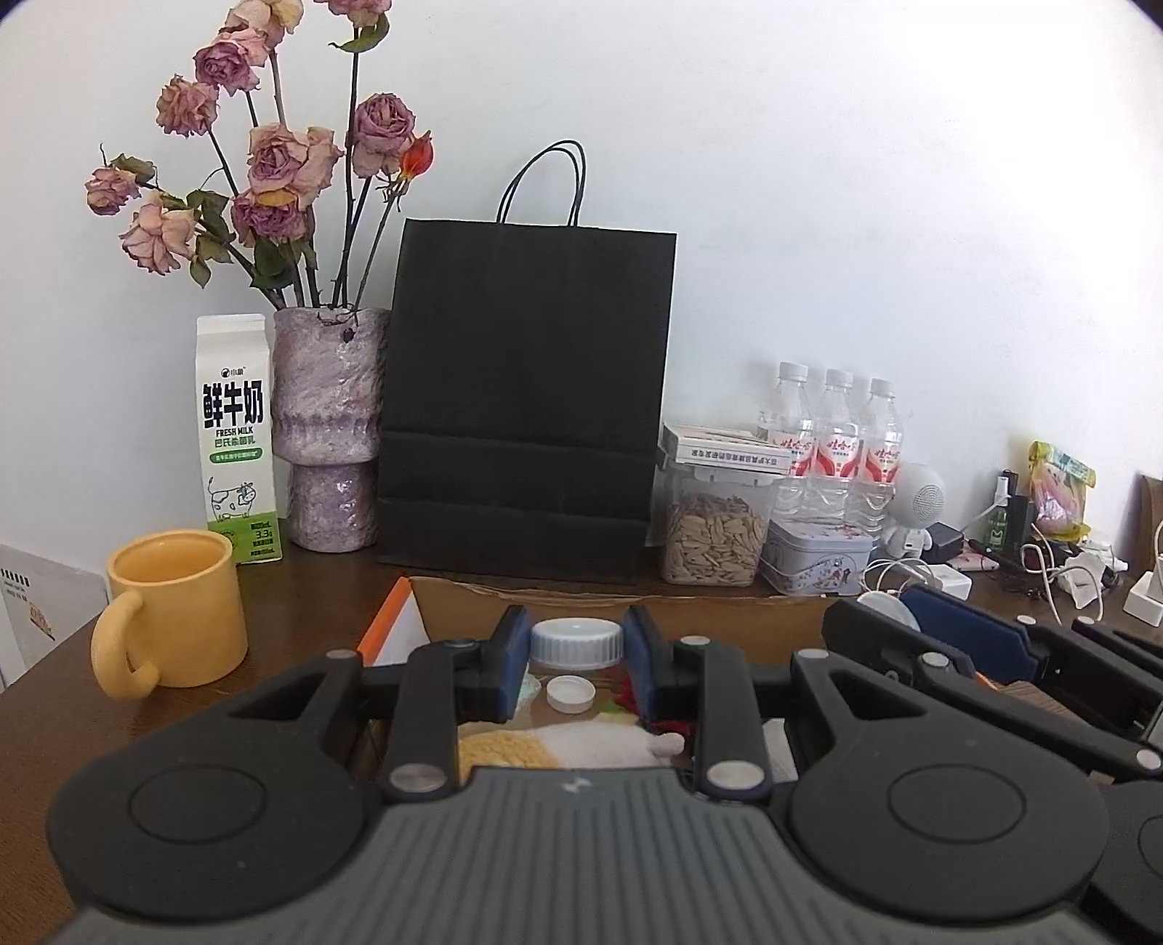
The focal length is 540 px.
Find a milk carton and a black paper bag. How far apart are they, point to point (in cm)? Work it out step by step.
Milk carton: at (232, 362), depth: about 40.1 cm
Black paper bag: at (527, 339), depth: about 46.8 cm
Difference in the image plane: about 26.2 cm
Depth difference = 46.8 - 40.1 = 6.7 cm
Straight-line distance = sqrt(difference in the image plane^2 + depth difference^2) = sqrt(26.2^2 + 6.7^2) = 27.0 cm
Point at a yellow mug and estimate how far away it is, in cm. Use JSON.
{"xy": [171, 624], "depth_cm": 25.1}
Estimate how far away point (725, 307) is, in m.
0.570
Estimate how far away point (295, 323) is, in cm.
43.3
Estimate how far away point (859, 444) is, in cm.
56.9
